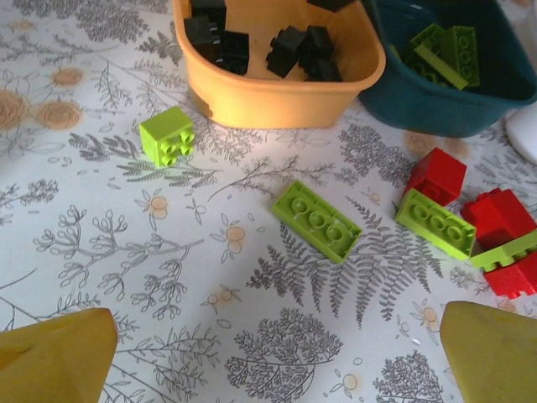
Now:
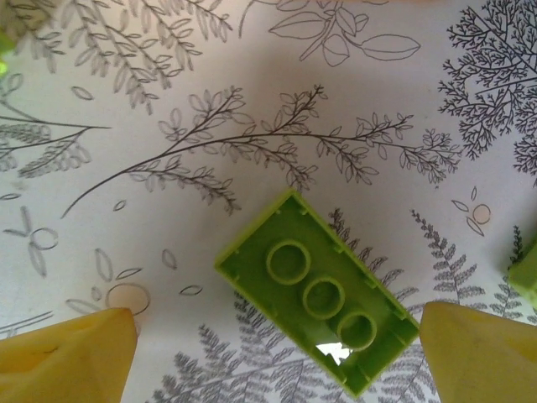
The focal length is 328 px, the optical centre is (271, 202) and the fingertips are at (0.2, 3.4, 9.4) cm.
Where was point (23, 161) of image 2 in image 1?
[193, 182]
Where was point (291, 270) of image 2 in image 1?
[302, 209]
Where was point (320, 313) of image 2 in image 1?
[318, 225]
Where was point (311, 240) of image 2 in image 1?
[307, 198]
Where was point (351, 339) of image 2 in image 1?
[333, 236]
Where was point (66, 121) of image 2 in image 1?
[208, 169]
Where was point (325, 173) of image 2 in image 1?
[306, 183]
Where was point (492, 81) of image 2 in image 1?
[360, 151]
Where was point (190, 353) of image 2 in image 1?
[264, 258]
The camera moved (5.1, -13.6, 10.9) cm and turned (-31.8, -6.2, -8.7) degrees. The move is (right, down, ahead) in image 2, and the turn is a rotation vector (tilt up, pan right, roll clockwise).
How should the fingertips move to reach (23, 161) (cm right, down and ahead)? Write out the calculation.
Same point in image 1: (193, 182)
Lens distortion: small
With the camera's turn undone = (193, 182) rotated by (31.8, 6.2, 8.7) degrees = (238, -39)
Shift in x = 238 - 23 = 215 px
Pixels from centre = 238 - 271 = -33 px
Depth = (focal length · move right - pixels from centre · move ahead) / shift = (328 · 5.1 - (-33) · 10.9) / 215 = (1672.8 - (-359.7)) / 215 = 2032.5 / 215 = 9.5 cm
Right of the camera = (x - centre x) · depth / focal length = (23 - 271) · 9.5 / 328 = -7.2 cm
Down from the camera = (y - centre y) · depth / focal length = (161 - 202) · 9.5 / 328 = -1.2 cm
From the fingertips = (right, down, depth) - fingertips = (-7.2, -1.2, 9.5) - (0.2, 3.4, 9.4) = (-7.4, -4.6, 0.1) cm
Is that point where the fingertips would close? no
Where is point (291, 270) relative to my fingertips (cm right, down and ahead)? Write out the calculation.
Same point in image 1: (302, 209)
Lens distortion: small
With the camera's turn undone = (302, 209) rotated by (31.8, 6.2, 8.7) degrees = (361, 16)
Shift in y = 16 - 270 = -254 px
Pixels from centre = 16 - 202 = -186 px
Depth = (focal length · move down - pixels from centre · move ahead) / shift = (328 · (-13.6) - (-186) · 10.9) / (-254) = (-4460.8 - (-2027.4)) / (-254) = -2433.4 / (-254) = 9.6 cm
Right of the camera = (x - centre x) · depth / focal length = (291 - 271) · 9.6 / 328 = 0.6 cm
Down from the camera = (y - centre y) · depth / focal length = (270 - 202) · 9.6 / 328 = 2.0 cm
From the fingertips = (right, down, depth) - fingertips = (0.6, 2.0, 9.6) - (0.2, 3.4, 9.4) = (0.4, -1.4, 0.2) cm
Is that point where the fingertips would close? maybe
